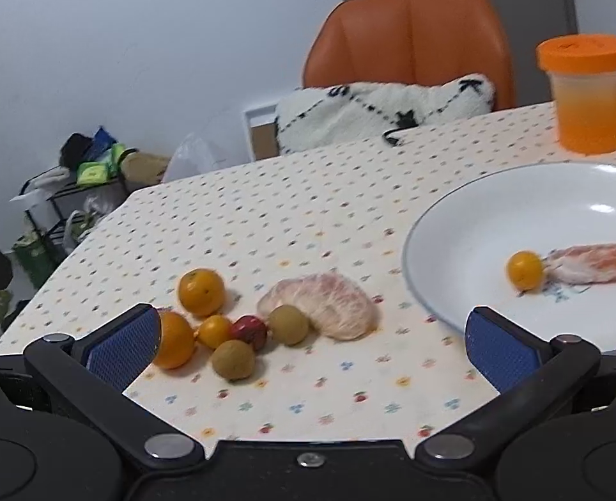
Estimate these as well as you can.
Q: Compare the depth of the spot at pixel column 399, row 429 and the spot at pixel column 231, row 12; which is closer to the camera?
A: The nearer to the camera, of the spot at pixel column 399, row 429 and the spot at pixel column 231, row 12, is the spot at pixel column 399, row 429.
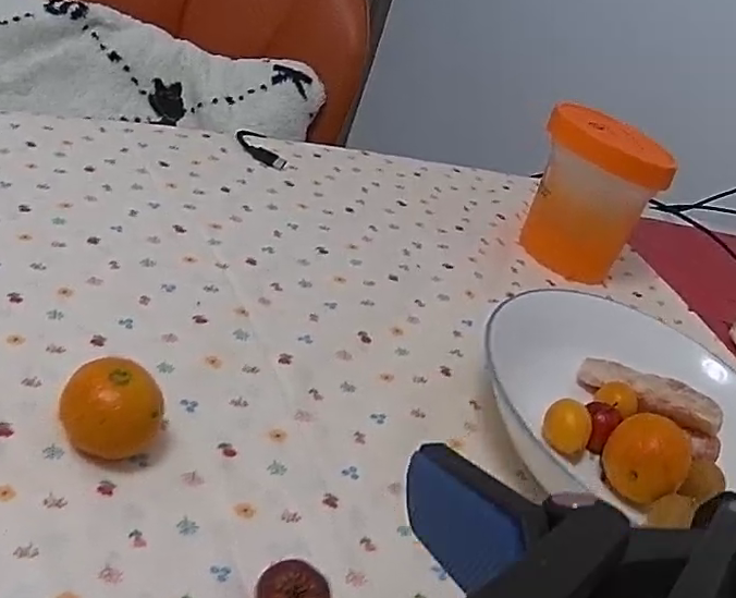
Q: Compare the depth of the spot at pixel column 74, row 419 and the spot at pixel column 187, row 74; which is closer to the camera?
A: The nearer to the camera, of the spot at pixel column 74, row 419 and the spot at pixel column 187, row 74, is the spot at pixel column 74, row 419.
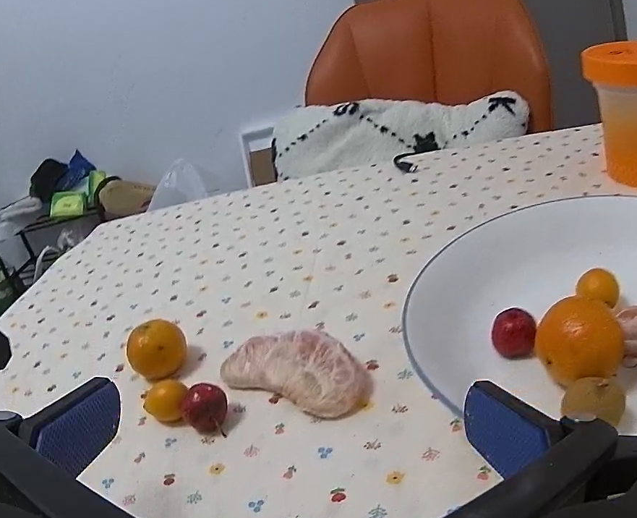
Q: Compare the depth of the spot at pixel column 580, row 1 and the spot at pixel column 85, row 135; which is closer to the camera?
A: The nearer to the camera, of the spot at pixel column 580, row 1 and the spot at pixel column 85, row 135, is the spot at pixel column 580, row 1.
